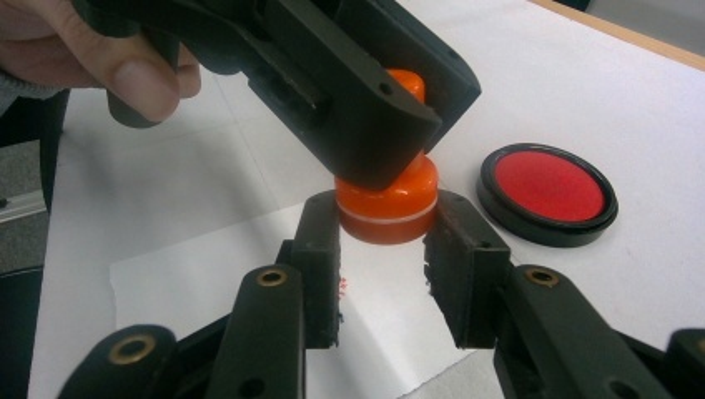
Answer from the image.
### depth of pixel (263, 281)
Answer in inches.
2.6 in

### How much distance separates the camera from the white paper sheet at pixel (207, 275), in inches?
6.4 in

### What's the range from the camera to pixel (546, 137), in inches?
9.5 in

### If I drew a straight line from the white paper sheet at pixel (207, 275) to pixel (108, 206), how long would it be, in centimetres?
7.6 cm

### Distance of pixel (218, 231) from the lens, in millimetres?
180 mm

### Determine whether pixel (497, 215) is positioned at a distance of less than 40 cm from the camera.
yes

